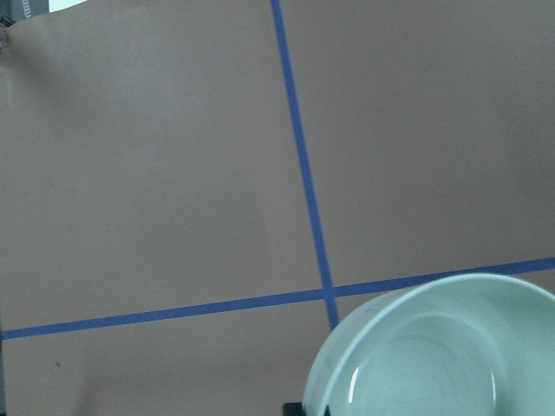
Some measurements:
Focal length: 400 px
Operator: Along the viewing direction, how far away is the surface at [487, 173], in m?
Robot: 0.36 m
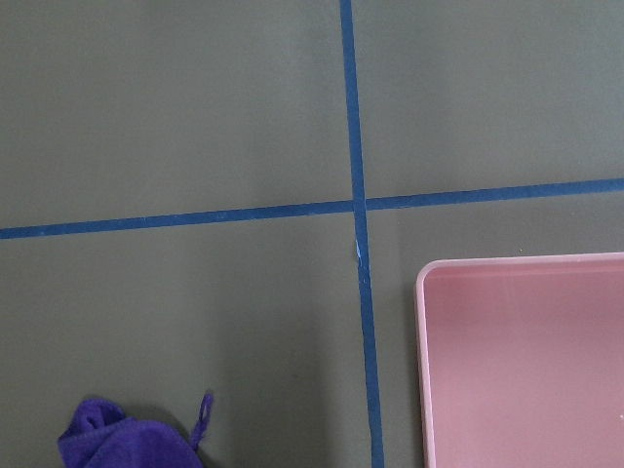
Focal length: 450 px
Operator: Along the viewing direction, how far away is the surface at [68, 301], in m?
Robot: 0.40 m
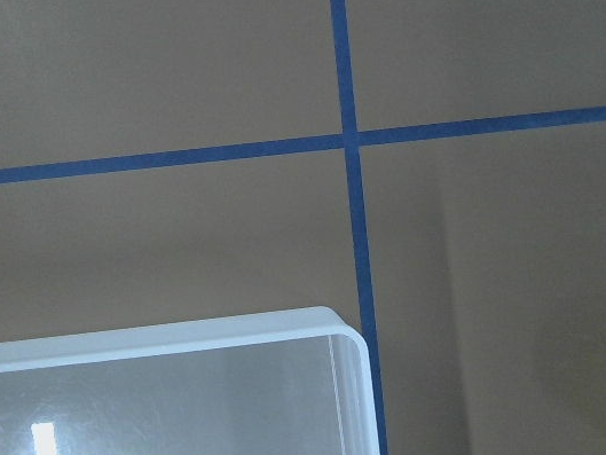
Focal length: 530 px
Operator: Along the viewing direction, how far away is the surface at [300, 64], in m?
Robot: 0.36 m
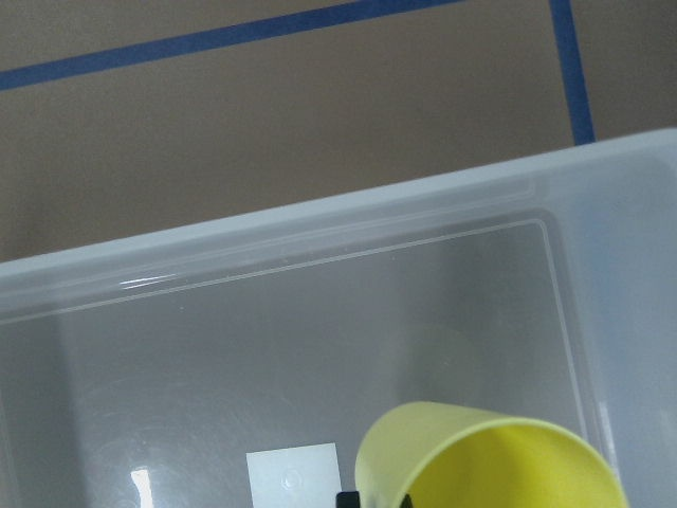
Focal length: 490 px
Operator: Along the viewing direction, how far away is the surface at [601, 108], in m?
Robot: 0.24 m
